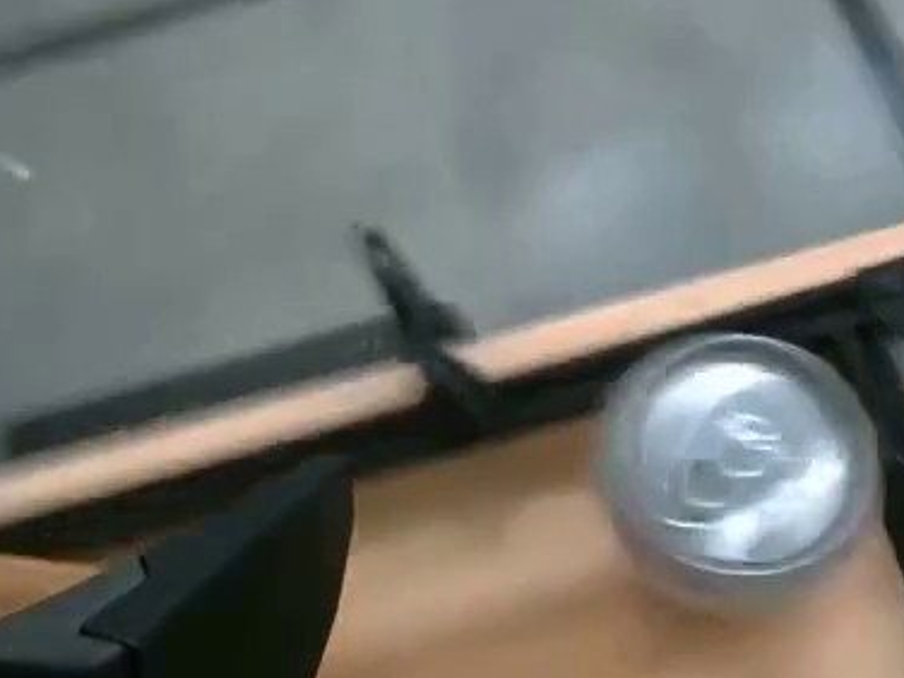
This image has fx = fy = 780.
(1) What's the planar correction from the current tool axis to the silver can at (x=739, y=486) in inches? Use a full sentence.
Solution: Centering the claw on the silver can at (x=739, y=486) means moving it 1.1 inches to the right and 1.3 inches down.
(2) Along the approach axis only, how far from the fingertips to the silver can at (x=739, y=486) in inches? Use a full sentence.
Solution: The remaining forward travel before the fingers are even with the silver can at (x=739, y=486) is 2.2 inches.
